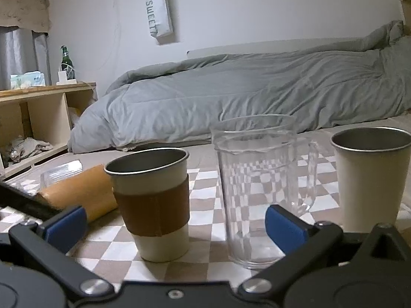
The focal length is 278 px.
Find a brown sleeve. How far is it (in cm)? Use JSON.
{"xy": [154, 204], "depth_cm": 23.8}
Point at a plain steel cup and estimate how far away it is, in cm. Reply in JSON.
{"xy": [373, 178], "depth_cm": 17.6}
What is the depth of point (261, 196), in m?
0.213
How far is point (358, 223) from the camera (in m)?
0.197
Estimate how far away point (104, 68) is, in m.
1.544
